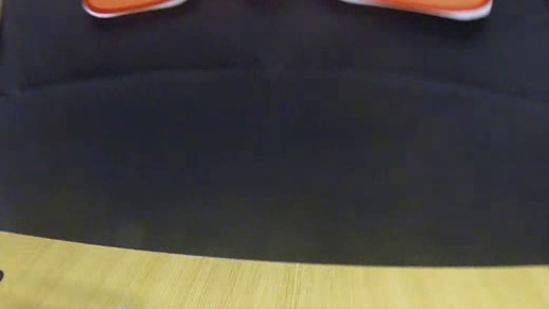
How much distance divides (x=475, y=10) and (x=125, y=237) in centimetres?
54.0

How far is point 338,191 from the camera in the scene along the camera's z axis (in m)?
0.36

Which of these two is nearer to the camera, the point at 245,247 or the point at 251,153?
the point at 251,153

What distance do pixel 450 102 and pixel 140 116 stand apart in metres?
0.30

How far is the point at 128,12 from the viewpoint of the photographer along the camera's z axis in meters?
0.26

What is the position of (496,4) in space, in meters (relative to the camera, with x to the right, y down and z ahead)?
(0.179, -0.159, 0.220)

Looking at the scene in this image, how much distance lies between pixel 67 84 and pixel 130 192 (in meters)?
0.17

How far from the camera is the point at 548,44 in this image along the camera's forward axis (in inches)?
8.80

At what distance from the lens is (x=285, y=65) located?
284 millimetres

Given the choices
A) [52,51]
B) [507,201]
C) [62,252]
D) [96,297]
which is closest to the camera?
[52,51]

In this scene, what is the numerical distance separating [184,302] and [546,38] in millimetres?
524

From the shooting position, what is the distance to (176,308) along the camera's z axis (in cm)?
37.5

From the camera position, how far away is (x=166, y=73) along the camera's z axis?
0.30 metres

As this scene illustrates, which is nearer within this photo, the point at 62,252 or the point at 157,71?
the point at 157,71

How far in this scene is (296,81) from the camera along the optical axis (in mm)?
291

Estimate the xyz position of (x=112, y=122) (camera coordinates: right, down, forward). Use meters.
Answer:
(-0.174, -0.046, 0.339)

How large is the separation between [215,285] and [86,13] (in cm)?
40.0

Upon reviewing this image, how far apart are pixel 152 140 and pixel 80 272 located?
29.8 cm

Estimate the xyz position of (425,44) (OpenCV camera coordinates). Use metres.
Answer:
(0.121, -0.111, 0.254)

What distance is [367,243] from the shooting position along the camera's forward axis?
0.41m

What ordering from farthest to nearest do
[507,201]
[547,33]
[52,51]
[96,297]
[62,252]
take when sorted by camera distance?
[62,252] > [96,297] > [507,201] > [52,51] > [547,33]

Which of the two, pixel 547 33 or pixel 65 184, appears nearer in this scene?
pixel 547 33

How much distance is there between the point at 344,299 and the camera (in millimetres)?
377
